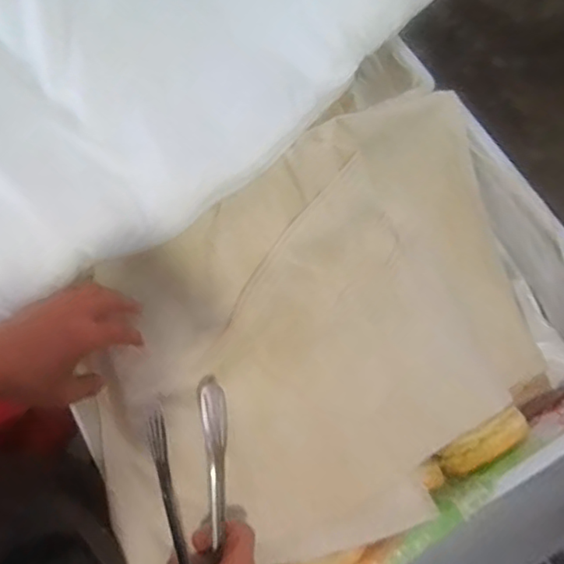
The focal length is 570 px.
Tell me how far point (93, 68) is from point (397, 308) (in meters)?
0.461

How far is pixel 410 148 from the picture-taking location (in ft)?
2.446

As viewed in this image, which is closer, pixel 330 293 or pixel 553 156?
pixel 330 293

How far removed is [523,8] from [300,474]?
6.740 feet

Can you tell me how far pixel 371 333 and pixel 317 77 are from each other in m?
0.323

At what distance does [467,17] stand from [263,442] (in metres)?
1.884

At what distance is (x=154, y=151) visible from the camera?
2.069 ft

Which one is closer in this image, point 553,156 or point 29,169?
point 29,169

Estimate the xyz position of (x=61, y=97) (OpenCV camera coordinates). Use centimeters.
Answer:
(-26.3, -21.9, 62.9)

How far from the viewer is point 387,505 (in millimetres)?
637

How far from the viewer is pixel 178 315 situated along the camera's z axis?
0.643 m

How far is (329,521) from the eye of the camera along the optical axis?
0.625 m

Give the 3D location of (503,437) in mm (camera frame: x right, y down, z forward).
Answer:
(226, 157, 688)

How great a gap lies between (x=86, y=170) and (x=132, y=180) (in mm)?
54

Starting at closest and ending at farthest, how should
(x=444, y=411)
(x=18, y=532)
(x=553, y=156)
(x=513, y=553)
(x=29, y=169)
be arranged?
1. (x=18, y=532)
2. (x=29, y=169)
3. (x=444, y=411)
4. (x=513, y=553)
5. (x=553, y=156)

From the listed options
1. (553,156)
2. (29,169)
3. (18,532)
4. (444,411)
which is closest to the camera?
(18,532)

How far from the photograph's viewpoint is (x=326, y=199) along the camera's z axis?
68.1 cm

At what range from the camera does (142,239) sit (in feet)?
1.962

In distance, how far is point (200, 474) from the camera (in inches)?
24.19

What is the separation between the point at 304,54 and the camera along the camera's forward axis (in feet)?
2.381

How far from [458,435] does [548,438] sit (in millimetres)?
91

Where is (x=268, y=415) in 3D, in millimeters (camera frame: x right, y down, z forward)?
(-18, 139, 644)
